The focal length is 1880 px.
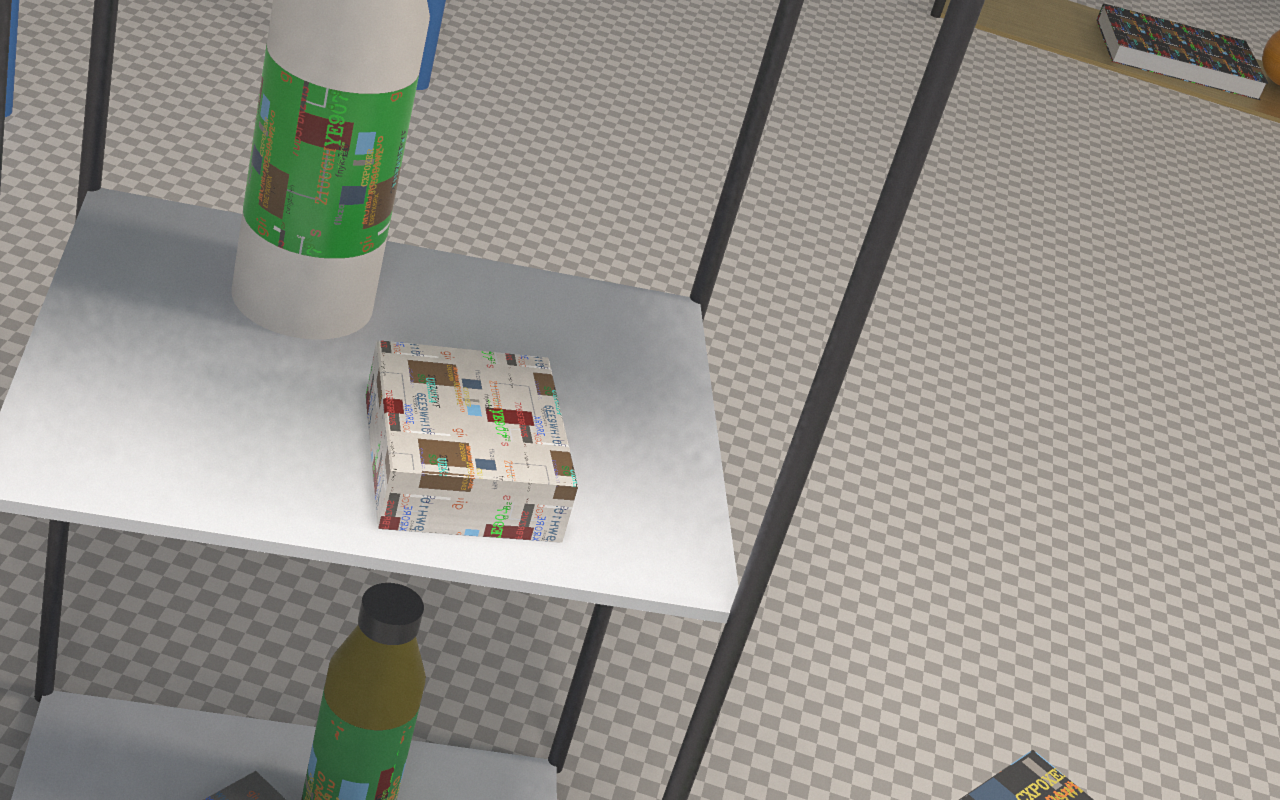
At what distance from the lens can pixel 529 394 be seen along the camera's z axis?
2.409 feet

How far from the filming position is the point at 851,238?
1668 millimetres

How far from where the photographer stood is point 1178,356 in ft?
5.371

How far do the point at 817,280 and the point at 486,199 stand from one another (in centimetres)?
28.7

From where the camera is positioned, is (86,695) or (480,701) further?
(480,701)

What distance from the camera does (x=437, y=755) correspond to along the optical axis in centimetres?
103.7

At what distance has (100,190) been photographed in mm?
833

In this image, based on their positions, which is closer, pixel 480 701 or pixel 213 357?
pixel 213 357

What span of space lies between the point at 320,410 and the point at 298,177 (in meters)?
0.092

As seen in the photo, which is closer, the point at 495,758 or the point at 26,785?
the point at 26,785

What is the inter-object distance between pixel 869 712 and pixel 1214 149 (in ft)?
3.637

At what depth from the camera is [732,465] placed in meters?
1.340

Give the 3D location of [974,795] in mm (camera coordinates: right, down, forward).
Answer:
(149, 176, 836)

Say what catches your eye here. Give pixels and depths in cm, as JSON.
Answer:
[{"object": "box", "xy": [468, 443], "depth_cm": 69.9}]

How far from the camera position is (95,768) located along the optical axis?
0.972 meters

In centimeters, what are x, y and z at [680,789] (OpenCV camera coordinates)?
(1.6, 15.5, 74.8)

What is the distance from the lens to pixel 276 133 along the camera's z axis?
732mm

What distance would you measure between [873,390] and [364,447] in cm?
79.5
